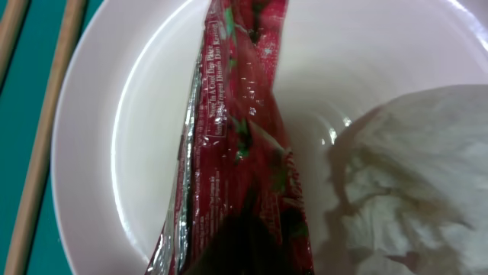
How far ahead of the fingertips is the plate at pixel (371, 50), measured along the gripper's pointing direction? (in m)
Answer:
approximately 0.027 m
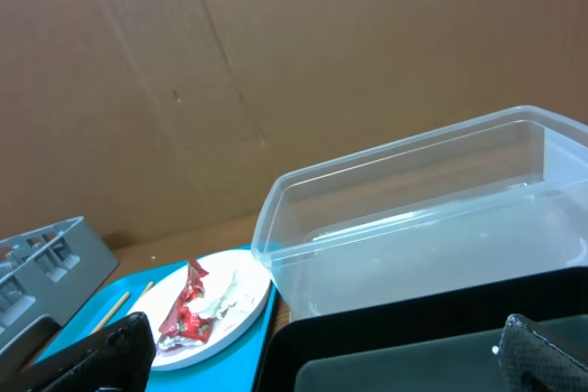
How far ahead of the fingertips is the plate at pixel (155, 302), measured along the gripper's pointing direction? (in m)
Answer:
approximately 0.293 m
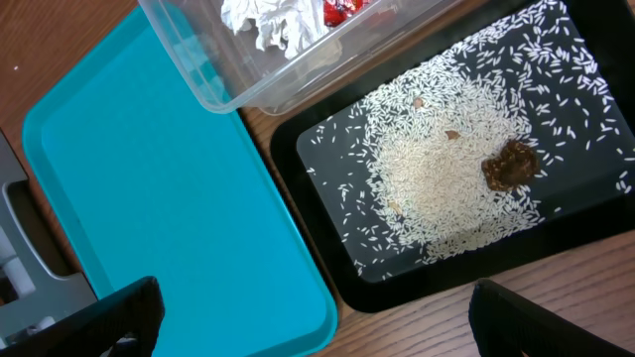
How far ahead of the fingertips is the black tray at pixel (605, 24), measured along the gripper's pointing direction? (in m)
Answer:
approximately 0.192 m
